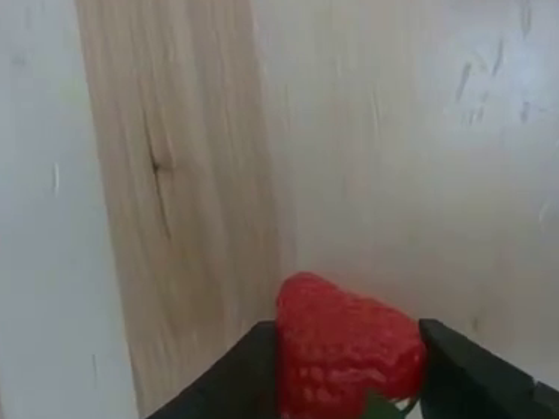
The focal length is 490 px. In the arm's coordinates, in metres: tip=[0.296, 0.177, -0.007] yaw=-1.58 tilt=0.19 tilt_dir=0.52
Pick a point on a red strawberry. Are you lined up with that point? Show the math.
Red strawberry: pixel (344, 359)
Going straight down, the gripper lands at: (348, 338)
Offset right in the image ≈ -0.001 m
Offset up in the image ≈ 0.004 m
Image right, in the arm's axes = (cos(yaw), sin(yaw)) = (cos(-1.58), sin(-1.58)) = (-0.009, -1.000)
Image up, in the arm's axes = (-sin(yaw), cos(yaw)) = (1.000, -0.009)
Move = offset right · image right + offset up · image up = -0.001 · (-0.009, -1.000) + 0.004 · (1.000, -0.009) = (0.004, 0.001) m
Target = tip + move = (0.296, 0.177) + (0.004, 0.001) = (0.300, 0.178) m
Length of the move = √(0.004² + 0.001²) = 0.004 m
Lined up (within 0.02 m)? 0.004 < 0.02, so yes
